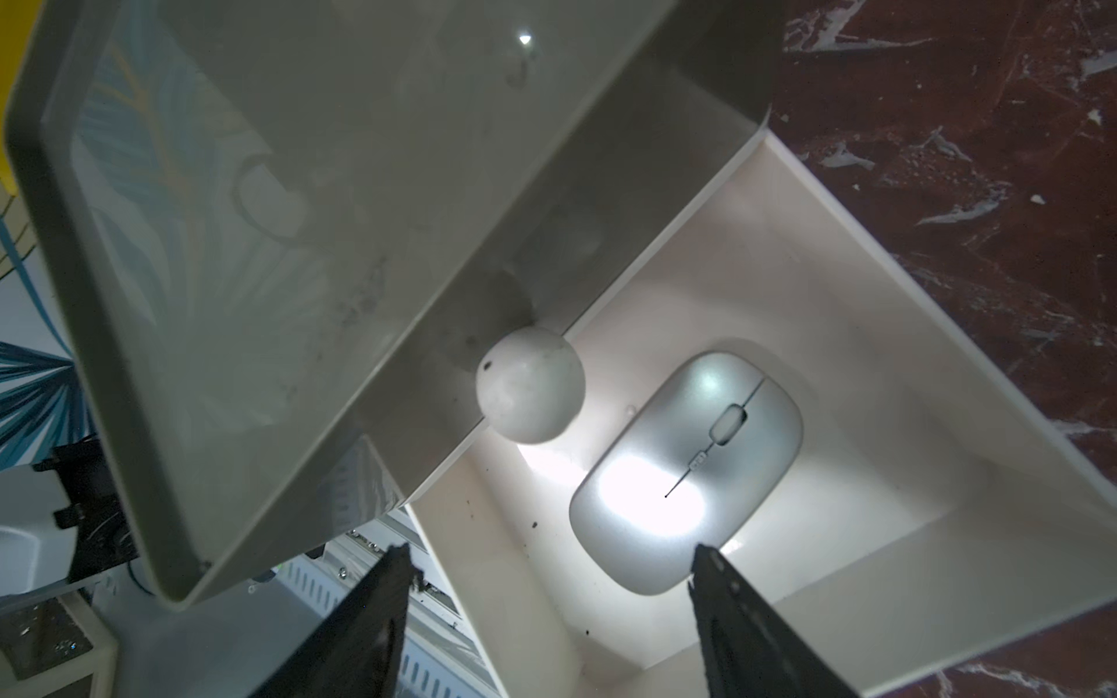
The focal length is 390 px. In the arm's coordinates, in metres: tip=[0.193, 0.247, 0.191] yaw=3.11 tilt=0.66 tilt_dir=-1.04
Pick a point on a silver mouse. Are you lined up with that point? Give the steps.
Silver mouse: pixel (688, 472)
Where the gripper would land, going straight down: (629, 478)
Offset right in the image ≈ 0.026 m
Offset up in the image ≈ 0.005 m
Image right, in the arm's axes = (cos(yaw), sin(yaw)) = (cos(3.11), sin(3.11)) = (-1.000, 0.032)
Image up, in the arm's axes = (-sin(yaw), cos(yaw)) = (-0.032, -1.000)
Move = offset right * image right + offset up * image up = 0.026 * (-1.000, 0.032) + 0.005 * (-0.032, -1.000) = (-0.026, -0.004) m
Goal = tip + move = (0.193, 0.247) + (-0.026, -0.004) = (0.167, 0.243) m
Distance to move = sqrt((-0.026)^2 + (-0.004)^2) = 0.026 m
Lined up (within 0.02 m)? 0.026 >= 0.02, so no
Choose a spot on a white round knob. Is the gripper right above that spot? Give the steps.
White round knob: pixel (530, 384)
Where the gripper would land, going straight down: (629, 478)
Offset right in the image ≈ -0.001 m
Offset up in the image ≈ 0.041 m
Image right, in the arm's axes = (cos(yaw), sin(yaw)) = (cos(3.11), sin(3.11)) = (-1.000, 0.032)
Image up, in the arm's axes = (-sin(yaw), cos(yaw)) = (-0.032, -1.000)
Move = offset right * image right + offset up * image up = -0.001 * (-1.000, 0.032) + 0.041 * (-0.032, -1.000) = (0.000, -0.041) m
Goal = tip + move = (0.193, 0.247) + (0.000, -0.041) = (0.193, 0.206) m
Distance to move = sqrt(0.000^2 + (-0.041)^2) = 0.041 m
Lined up (within 0.02 m)? 0.041 >= 0.02, so no
